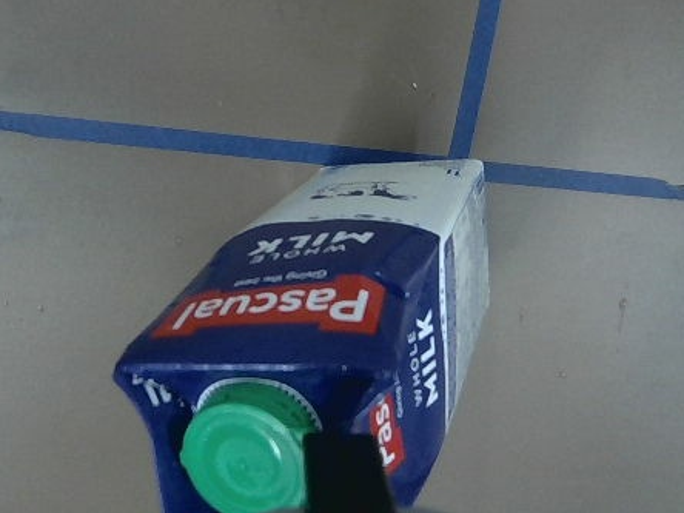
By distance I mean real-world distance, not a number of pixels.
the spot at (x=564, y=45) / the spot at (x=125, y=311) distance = 0.243 meters
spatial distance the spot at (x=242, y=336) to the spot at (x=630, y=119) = 0.249 meters
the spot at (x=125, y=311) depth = 0.345 meters
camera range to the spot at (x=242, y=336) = 0.179 meters
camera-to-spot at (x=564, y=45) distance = 0.328 meters
